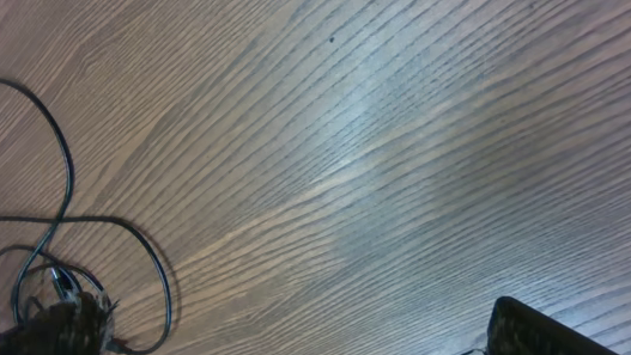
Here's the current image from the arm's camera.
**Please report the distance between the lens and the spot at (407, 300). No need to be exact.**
About 12 in

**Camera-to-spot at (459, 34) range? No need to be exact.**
About 10 in

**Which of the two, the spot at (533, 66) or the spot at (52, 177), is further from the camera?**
The spot at (52, 177)

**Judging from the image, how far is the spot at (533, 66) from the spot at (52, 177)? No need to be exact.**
About 17 in

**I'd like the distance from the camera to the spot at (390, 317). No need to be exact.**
About 12 in

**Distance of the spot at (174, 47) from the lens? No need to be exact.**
About 13 in

